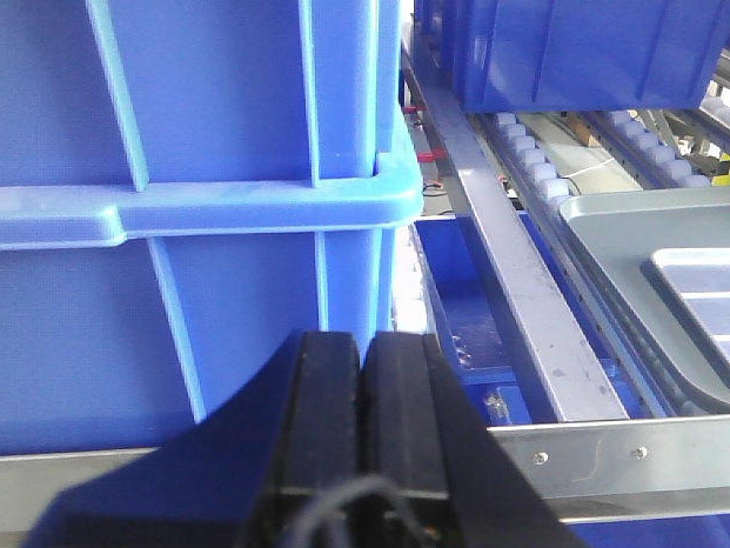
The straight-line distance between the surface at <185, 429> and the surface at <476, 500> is 27 cm.
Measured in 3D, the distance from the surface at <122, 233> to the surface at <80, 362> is 9 cm.
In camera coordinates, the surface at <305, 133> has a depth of 22 cm.
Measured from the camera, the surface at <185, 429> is 31 cm away.
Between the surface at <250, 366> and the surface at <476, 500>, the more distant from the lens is the surface at <250, 366>.
